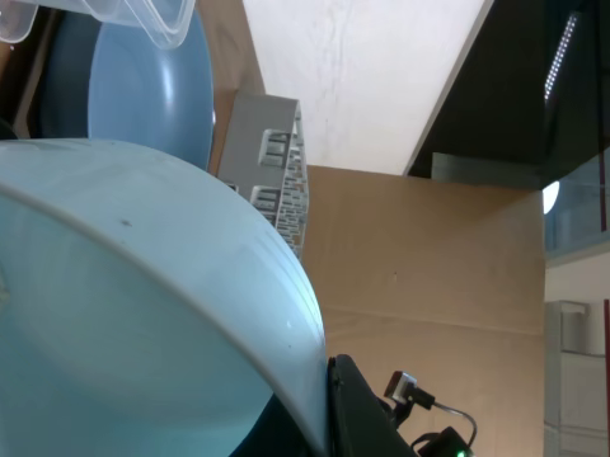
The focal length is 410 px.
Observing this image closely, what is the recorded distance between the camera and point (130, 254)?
6.1cm

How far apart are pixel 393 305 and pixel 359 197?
321mm

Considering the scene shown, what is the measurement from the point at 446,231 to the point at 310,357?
3.773 feet

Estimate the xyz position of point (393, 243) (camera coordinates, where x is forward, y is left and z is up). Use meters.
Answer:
(1.159, -0.250, -0.041)

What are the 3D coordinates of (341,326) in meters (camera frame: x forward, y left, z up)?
(1.119, -0.099, -0.268)

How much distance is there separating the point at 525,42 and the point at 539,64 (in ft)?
0.232

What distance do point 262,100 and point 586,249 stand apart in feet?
5.491

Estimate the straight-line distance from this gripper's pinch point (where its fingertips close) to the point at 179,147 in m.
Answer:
0.351

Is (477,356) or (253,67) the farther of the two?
(477,356)

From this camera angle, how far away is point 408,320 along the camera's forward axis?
1113 mm

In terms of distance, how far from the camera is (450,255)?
3.748 ft

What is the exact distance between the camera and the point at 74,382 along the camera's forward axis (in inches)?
5.50

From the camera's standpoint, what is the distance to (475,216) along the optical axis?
3.809 feet

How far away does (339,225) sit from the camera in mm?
1180

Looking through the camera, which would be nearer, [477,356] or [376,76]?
[376,76]

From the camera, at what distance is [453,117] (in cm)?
89.0

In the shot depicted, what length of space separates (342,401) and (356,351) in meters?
1.083

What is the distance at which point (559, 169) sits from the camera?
1.077 meters

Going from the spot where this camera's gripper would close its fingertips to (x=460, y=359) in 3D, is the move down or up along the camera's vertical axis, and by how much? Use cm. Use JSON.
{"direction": "down", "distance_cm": 31.7}

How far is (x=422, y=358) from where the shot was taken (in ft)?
3.573

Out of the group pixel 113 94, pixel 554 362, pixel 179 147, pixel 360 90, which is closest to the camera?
pixel 113 94

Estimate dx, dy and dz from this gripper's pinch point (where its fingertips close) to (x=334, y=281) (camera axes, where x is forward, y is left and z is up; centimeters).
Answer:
(105.3, -8.1, -11.3)

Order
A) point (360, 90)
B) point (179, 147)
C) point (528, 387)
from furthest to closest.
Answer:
1. point (528, 387)
2. point (360, 90)
3. point (179, 147)

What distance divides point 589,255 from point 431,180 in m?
1.004

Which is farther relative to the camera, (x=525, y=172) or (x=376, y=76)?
(x=525, y=172)

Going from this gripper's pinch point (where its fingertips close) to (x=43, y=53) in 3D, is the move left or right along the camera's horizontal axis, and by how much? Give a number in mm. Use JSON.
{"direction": "left", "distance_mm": 147}

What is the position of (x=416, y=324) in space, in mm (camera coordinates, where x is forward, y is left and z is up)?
(1109, -302, -260)
